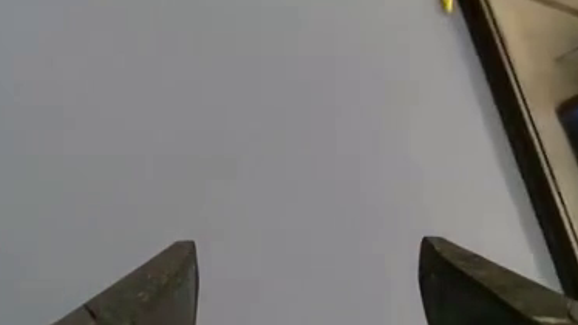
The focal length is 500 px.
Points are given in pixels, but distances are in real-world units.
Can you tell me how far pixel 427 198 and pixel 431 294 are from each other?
240 millimetres

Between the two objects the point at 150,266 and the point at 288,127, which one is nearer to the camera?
the point at 150,266

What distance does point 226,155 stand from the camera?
9.76 inches

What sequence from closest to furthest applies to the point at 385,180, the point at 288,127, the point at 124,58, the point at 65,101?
the point at 65,101, the point at 124,58, the point at 288,127, the point at 385,180

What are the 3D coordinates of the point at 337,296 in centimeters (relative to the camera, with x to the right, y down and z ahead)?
(2.5, 6.9, 25.8)

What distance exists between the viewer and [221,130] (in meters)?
0.251

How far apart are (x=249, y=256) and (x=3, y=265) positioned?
0.342ft

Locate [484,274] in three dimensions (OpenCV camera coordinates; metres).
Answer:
(0.033, 0.019, 0.086)

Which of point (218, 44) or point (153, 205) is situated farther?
point (218, 44)

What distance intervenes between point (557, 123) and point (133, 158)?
287.8 centimetres

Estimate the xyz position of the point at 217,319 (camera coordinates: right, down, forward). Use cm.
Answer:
(-3.1, 6.7, 21.3)

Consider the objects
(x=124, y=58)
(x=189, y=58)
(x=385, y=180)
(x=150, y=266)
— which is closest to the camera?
(x=150, y=266)

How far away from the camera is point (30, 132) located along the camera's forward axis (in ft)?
0.636

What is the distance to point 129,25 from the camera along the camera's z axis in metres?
0.241

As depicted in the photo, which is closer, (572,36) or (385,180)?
(385,180)

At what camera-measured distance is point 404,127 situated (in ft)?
1.130

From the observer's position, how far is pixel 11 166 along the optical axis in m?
0.185

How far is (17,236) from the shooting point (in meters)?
0.177

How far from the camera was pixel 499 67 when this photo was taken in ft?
1.431

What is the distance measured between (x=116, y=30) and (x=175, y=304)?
0.605ft

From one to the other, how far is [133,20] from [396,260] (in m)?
0.192

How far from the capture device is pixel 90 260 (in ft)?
0.623

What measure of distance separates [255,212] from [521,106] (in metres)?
0.282
